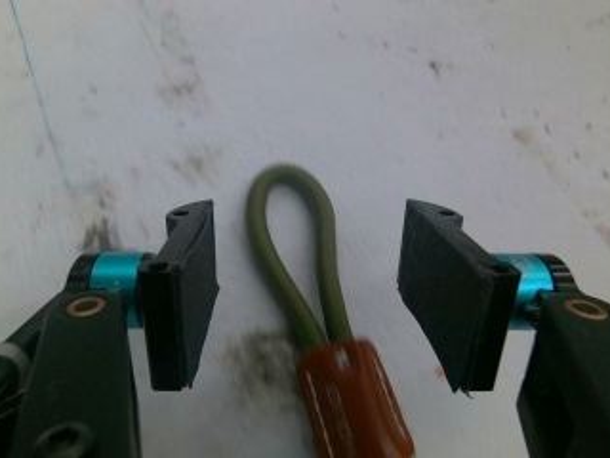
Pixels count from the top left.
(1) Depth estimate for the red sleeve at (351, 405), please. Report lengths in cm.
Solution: 11.3
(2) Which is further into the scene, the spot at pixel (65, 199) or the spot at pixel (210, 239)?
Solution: spot at pixel (65, 199)
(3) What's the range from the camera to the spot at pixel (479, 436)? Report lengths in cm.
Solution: 12.6
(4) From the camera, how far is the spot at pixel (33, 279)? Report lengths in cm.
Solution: 12.0
